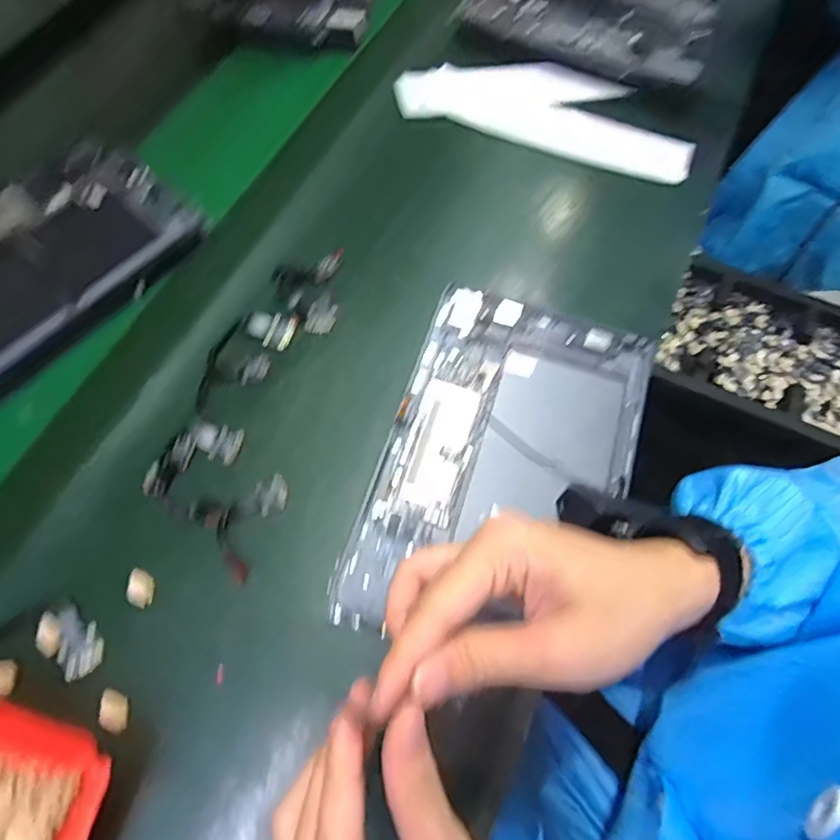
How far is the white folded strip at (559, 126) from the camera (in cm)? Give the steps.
Edge pixels: (400, 75), (694, 150)
Real span: about 31.2 cm
Apparent span = sqrt((694 - 400)^2 + (150 - 75)^2) = 303 px
Focal length: about 530 px
Distance from the camera = focal length * real span / apparent span = 530 * 31.2 / 303 = 54.6 cm
